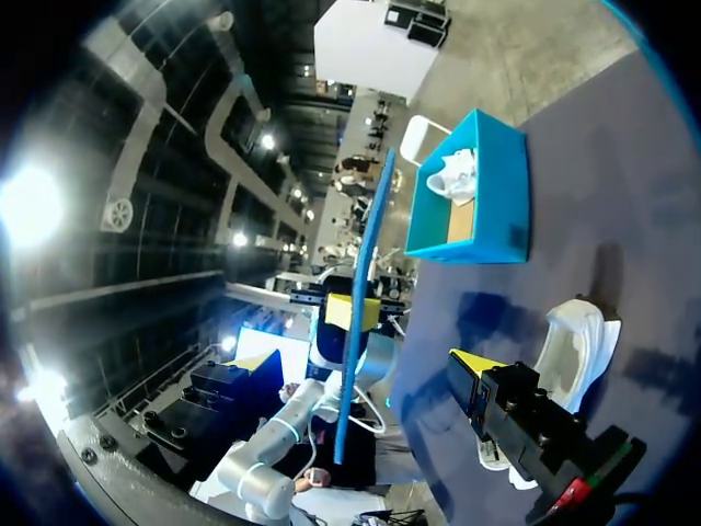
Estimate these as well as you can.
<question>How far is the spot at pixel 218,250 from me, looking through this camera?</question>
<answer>~551.8 cm.</answer>
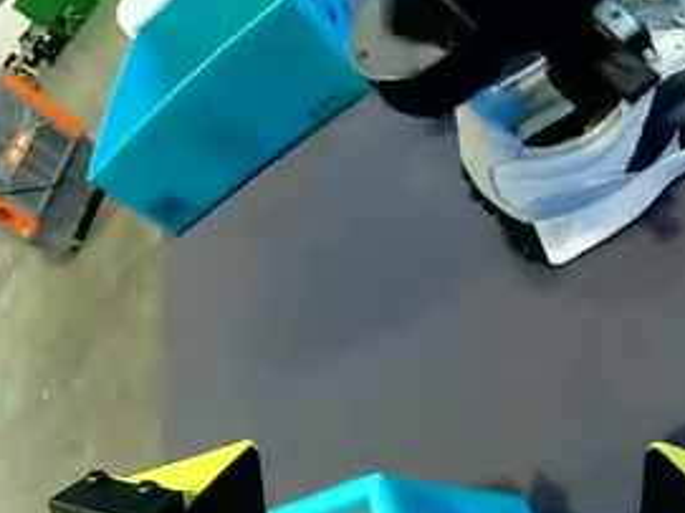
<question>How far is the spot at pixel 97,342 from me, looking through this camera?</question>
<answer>~241.3 cm.</answer>
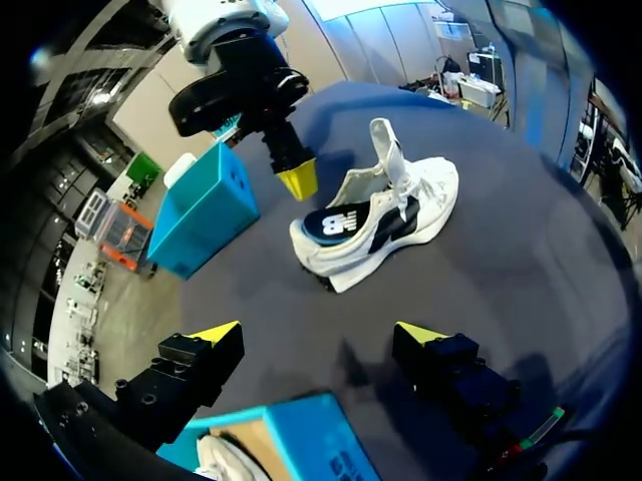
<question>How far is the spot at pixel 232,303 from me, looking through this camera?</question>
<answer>~40.0 cm.</answer>
